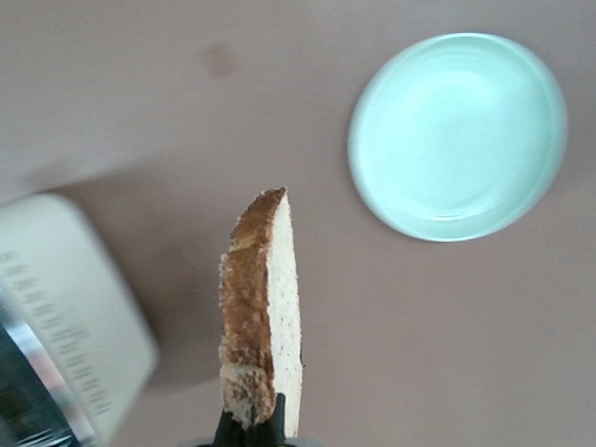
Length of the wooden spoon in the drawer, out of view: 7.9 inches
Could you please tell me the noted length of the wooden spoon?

7.9 inches

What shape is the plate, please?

The plate is round.

Does the pale mint plate at pixel column 459, row 137 measure wider than 50 cm across? Yes or no?

no

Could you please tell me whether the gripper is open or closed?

The gripper is closed on the item it is holding.

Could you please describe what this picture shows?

A dark-tipped gripper holds a slice of bread above a plain brownish-grey surface, with a pale mint plate at the upper right and a blurry white appliance with a dark panel at the lower left.

